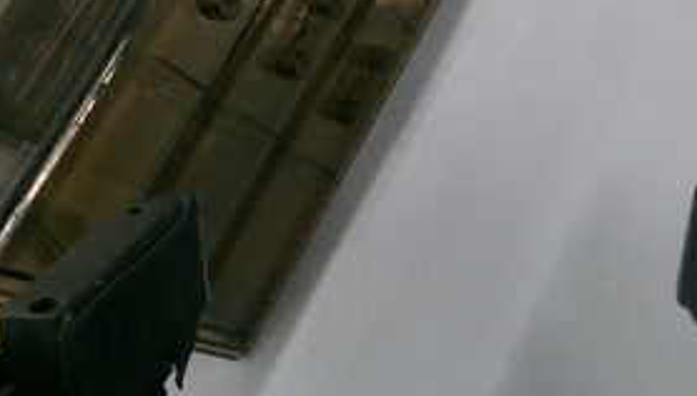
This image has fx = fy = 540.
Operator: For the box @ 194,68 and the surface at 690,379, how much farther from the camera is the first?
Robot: 43 mm.
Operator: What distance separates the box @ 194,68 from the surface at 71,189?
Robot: 50 mm.
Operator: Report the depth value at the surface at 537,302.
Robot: 159 mm.
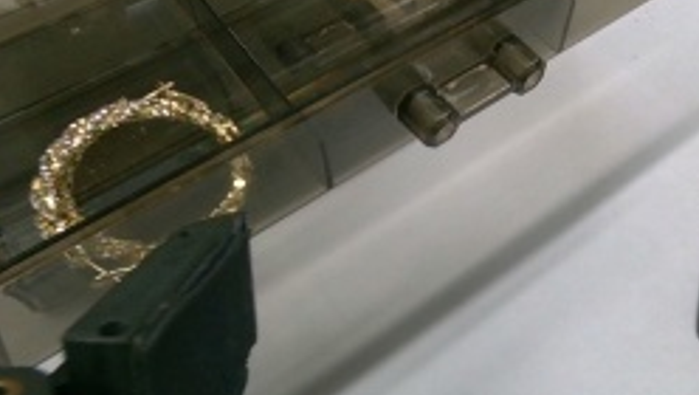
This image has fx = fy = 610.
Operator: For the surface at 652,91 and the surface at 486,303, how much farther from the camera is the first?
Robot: 43 mm.
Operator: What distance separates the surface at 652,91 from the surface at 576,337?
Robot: 113 mm.
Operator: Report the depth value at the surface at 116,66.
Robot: 165 mm.
